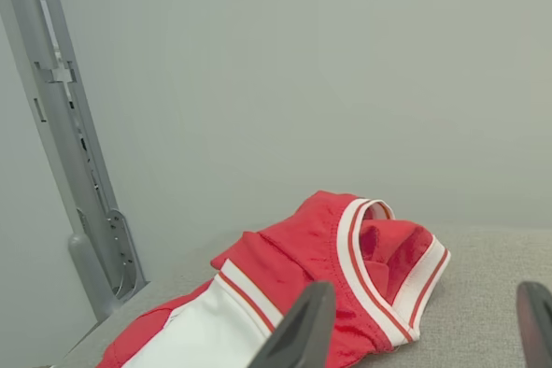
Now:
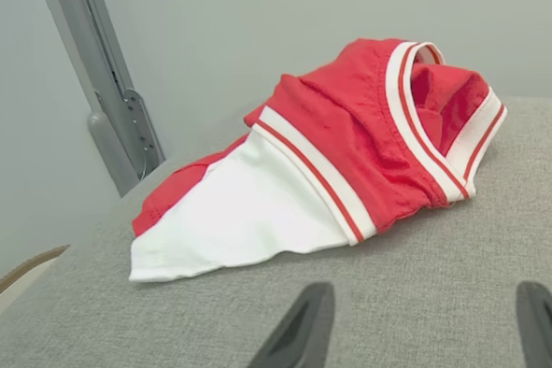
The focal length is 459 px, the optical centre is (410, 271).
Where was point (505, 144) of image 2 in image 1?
[453, 280]
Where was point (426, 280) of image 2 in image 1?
out of view
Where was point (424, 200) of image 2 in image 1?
[369, 348]
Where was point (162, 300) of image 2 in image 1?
out of view
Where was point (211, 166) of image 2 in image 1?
[174, 312]
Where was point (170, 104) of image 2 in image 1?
[152, 222]
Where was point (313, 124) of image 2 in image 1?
[268, 279]
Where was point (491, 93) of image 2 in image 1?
[435, 241]
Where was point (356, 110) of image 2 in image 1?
[308, 265]
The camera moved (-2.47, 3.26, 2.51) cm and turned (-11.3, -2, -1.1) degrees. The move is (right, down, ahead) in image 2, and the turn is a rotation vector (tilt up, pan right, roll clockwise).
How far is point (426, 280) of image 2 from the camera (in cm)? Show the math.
Match in image 1: out of view, so can't triangulate
Depth by eye ~ 24.8 cm
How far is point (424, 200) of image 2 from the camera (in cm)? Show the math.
Match in image 1: (369, 348)
Lens distortion: small
Corrected for the turn = (369, 348) rotated by (11.3, 2, 1.1) degrees = (385, 256)
Shift in y = 256 - 200 = 56 px
Pixels from centre = 256 - 271 = -15 px
Depth = (focal length * move down - pixels from centre * move ahead) / shift = (459 * 3.26 - (-15) * 2.51) / 56 = (1496.34 - (-37.65)) / 56 = 1533.99 / 56 = 27.4 cm
